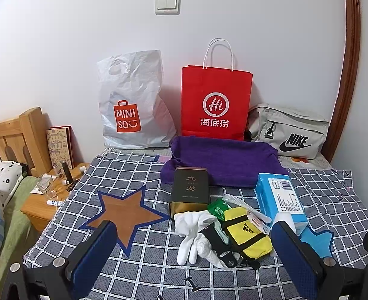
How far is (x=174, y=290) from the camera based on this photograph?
237 millimetres

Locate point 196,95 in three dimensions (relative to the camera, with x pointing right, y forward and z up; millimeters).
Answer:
(39, 585, 177)

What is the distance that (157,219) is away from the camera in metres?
0.38

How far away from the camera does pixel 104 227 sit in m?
0.09

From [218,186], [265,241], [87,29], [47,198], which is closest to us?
[265,241]

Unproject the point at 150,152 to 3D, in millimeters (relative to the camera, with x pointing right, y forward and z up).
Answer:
(-112, 614, -6)

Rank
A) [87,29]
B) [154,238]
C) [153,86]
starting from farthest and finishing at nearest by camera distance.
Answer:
[87,29] > [153,86] > [154,238]

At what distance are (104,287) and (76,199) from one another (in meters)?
0.24

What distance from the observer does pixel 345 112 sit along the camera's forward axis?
1.971ft

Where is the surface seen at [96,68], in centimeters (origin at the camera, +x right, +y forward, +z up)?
(-36.7, 65.3, 34.8)

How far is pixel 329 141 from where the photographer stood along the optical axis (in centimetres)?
70.8

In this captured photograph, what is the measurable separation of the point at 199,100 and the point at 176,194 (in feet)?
1.14

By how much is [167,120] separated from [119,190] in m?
0.28

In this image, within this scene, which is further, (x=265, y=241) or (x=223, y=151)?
(x=223, y=151)

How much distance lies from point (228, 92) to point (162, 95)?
27.0 cm

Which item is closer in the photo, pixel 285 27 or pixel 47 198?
pixel 285 27

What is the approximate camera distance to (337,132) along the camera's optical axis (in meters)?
0.66

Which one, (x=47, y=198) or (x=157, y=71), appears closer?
(x=157, y=71)

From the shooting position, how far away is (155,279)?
9.98 inches

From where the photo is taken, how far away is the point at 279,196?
1.180 ft

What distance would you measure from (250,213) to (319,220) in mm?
226

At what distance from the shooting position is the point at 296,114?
585mm

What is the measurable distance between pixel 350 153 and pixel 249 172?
0.56 meters
